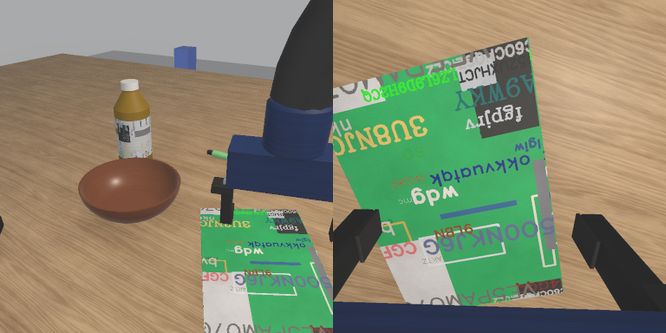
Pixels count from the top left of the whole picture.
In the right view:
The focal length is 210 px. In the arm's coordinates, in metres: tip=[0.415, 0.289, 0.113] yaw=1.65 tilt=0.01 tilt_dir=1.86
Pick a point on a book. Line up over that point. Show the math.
Book: at (452, 175)
Spot straight below the gripper: (476, 189)
Gap right in the image ≈ -0.016 m
Gap up in the image ≈ 0.010 m
Image right, in the arm's axes = (cos(yaw), sin(yaw)) = (cos(1.65), sin(1.65)) = (-0.079, 0.997)
Image up, in the arm's axes = (-sin(yaw), cos(yaw)) = (-0.997, -0.079)
Move = gap right × image right + gap up × image up = -0.016 × (-0.079, 0.997) + 0.010 × (-0.997, -0.079) = (-0.009, -0.017) m
Goal = tip + move = (0.415, 0.289) + (-0.009, -0.017) = (0.406, 0.272) m
Length of the move = √((-0.009)² + (-0.017)²) = 0.019 m
Lined up before moving (within 0.02 m)? 0.019 < 0.02, so yes
